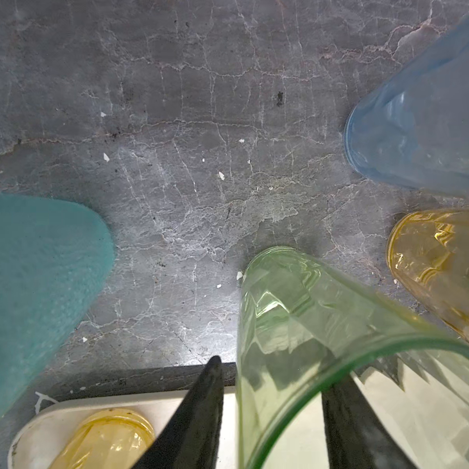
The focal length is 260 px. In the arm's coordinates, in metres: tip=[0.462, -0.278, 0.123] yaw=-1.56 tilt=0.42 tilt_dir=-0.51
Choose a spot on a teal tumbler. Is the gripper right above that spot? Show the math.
Teal tumbler: pixel (0, 276)
Going straight down, the gripper lands at: (243, 285)
Gap right in the picture ≈ -0.080 m
Gap up in the picture ≈ 0.039 m
Picture right, in the arm's axes = (cos(yaw), sin(yaw)) = (cos(-1.56), sin(-1.56)) = (0.011, -1.000)
Picture up, in the arm's axes = (-sin(yaw), cos(yaw)) = (1.000, 0.011)
Move = gap right × picture right + gap up × picture up = -0.080 × (0.011, -1.000) + 0.039 × (1.000, 0.011) = (0.038, 0.080) m
New position = tip + move = (0.462, -0.278) + (0.038, 0.080) = (0.500, -0.198) m
Distance to move = √(0.038² + 0.080²) = 0.089 m
Lined up (within 0.02 m)? 0.089 ≥ 0.02, so no
